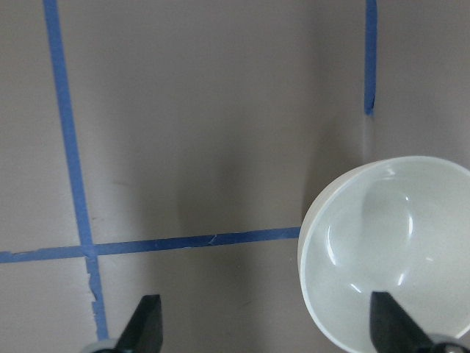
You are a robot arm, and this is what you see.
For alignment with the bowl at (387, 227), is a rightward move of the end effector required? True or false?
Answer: true
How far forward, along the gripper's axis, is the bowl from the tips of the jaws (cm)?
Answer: 14.2 centimeters
